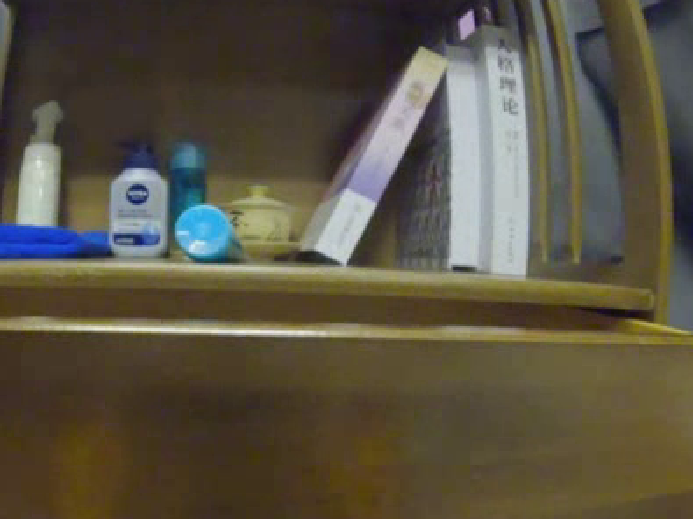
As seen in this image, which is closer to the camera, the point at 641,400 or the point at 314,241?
the point at 641,400

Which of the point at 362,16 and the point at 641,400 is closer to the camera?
the point at 641,400

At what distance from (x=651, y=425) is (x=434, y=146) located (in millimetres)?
462

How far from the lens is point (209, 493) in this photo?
0.13m

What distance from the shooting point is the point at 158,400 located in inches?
4.82

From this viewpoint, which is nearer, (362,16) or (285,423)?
(285,423)

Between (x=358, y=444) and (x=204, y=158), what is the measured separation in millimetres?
571

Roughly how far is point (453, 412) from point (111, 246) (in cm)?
53.8

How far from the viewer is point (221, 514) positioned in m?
0.13

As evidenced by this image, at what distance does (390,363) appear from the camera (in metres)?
0.13

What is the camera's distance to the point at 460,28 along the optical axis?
645mm

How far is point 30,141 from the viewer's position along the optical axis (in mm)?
612

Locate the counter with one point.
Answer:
(218, 277)

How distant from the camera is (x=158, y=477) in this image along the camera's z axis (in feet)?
0.40

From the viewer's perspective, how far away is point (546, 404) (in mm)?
146

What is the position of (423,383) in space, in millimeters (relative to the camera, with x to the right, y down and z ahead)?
(20, 34, 137)

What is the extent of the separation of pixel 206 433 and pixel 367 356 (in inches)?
1.74

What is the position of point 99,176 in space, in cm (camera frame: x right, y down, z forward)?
(-29.5, -12.6, 64.1)
